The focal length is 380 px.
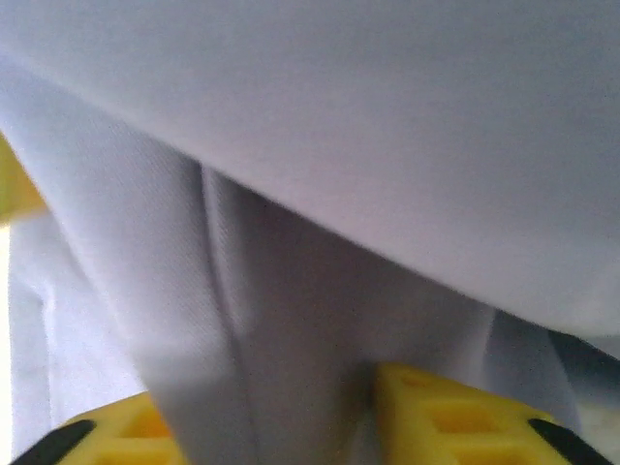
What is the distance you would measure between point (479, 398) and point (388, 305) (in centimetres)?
2.7

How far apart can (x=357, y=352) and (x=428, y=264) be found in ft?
0.105

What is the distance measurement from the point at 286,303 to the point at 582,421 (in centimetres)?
10.0

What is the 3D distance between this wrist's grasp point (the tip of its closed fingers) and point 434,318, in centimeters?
3.5

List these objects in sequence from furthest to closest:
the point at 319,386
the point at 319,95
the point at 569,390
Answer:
the point at 569,390 → the point at 319,386 → the point at 319,95

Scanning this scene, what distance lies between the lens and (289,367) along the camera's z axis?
2.87 inches

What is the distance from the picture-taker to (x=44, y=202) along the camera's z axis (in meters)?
0.135

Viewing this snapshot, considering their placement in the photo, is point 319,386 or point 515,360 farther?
point 515,360

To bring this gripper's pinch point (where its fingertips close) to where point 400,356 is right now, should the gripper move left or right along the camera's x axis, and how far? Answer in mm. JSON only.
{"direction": "right", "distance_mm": 22}

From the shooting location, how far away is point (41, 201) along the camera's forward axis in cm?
13.3

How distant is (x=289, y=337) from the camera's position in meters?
0.072

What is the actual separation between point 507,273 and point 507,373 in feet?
0.191

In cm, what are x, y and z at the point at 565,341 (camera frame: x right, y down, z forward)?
(7.4, 3.0, 10.9)

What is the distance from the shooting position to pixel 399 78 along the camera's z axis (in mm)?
56

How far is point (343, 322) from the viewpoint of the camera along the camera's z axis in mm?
84

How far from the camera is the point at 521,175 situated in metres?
0.061

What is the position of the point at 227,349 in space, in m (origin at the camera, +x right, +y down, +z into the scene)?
(-0.014, 0.019, 0.064)

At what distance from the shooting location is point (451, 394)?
0.238ft

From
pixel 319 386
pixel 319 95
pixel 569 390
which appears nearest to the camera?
pixel 319 95

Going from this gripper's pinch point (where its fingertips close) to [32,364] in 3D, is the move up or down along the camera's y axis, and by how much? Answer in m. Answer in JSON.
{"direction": "down", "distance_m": 0.027}

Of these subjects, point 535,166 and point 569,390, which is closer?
point 535,166

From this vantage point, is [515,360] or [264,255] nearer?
[264,255]

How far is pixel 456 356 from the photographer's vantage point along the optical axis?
4.09 inches

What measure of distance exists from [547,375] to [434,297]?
0.048 m

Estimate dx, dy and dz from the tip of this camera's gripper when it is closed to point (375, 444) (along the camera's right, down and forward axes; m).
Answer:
(0.015, 0.014, -0.003)

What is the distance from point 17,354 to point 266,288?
18.9 centimetres

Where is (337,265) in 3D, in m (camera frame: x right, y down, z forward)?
(0.006, 0.006, 0.080)
